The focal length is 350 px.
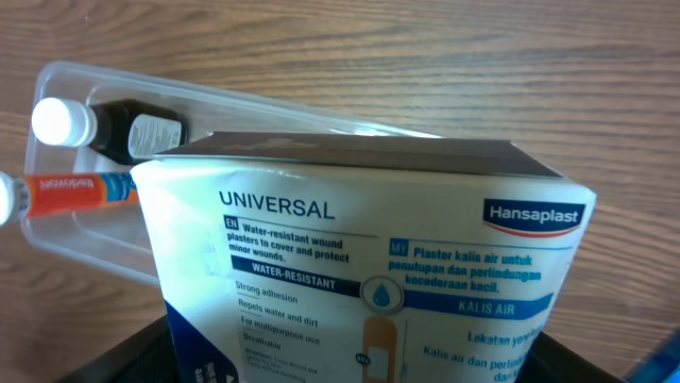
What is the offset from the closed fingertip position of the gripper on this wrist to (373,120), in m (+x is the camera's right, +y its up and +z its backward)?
(0.031, 0.094, -0.200)

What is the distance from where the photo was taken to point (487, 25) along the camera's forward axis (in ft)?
0.899

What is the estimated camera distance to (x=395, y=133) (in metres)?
0.294

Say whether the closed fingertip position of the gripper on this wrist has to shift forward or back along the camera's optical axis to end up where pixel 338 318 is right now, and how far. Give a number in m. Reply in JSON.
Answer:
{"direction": "back", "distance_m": 0.027}

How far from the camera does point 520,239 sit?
54mm

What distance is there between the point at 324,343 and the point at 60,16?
44.3 cm

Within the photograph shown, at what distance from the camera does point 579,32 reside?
0.262 m

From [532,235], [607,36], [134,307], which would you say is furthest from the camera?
[134,307]

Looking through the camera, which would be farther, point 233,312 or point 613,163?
point 613,163

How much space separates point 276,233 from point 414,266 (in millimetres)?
26

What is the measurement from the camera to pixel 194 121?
0.324 metres

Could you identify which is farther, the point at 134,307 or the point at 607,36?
the point at 134,307

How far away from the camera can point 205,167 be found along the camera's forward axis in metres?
0.062

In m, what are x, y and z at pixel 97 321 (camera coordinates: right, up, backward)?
(-0.252, -0.139, -0.359)

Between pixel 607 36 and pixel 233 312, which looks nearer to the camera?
pixel 233 312

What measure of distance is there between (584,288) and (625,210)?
0.224 ft

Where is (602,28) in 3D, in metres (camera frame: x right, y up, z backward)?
(0.202, 0.123, -0.259)

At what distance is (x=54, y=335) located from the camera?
1.215 ft

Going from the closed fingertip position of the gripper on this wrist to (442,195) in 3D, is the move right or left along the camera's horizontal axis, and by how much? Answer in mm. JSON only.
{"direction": "right", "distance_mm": 17}

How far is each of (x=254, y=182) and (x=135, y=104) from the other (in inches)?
10.24

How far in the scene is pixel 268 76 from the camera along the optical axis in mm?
310

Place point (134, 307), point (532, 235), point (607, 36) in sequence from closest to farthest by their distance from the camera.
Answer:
point (532, 235) → point (607, 36) → point (134, 307)

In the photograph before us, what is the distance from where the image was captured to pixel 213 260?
0.069 m

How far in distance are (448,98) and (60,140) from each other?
279 mm

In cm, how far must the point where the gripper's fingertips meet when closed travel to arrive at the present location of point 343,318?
2.9

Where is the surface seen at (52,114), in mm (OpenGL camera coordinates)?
(-179, 48, -215)
